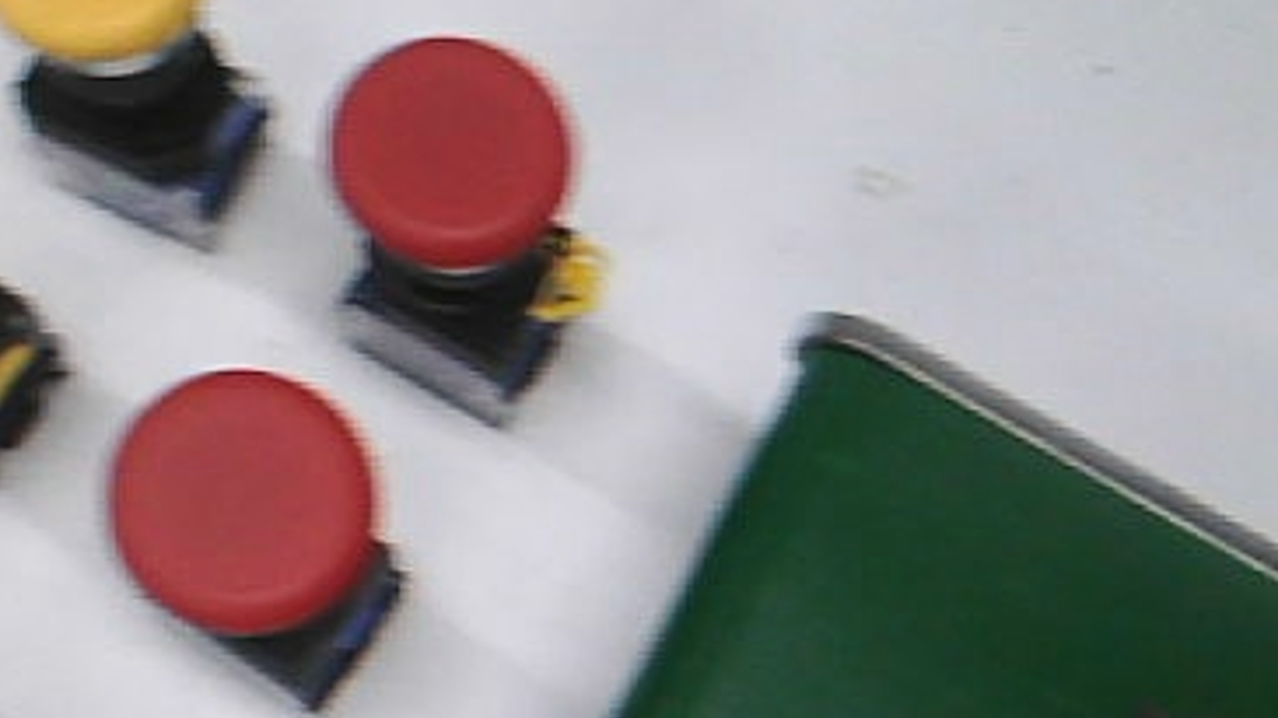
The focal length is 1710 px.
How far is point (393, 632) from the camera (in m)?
0.308
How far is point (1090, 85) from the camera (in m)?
0.355
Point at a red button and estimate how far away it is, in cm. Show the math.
Position in the image: (239, 478)
Endpoints: (110, 502), (372, 502)
Span in the image = 372 - 110 = 262 px
Real span ≈ 3.6 cm
Depth = focal length * real span / span in the image = 1710 * 3.6 / 262 = 23.5 cm
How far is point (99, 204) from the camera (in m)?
0.328
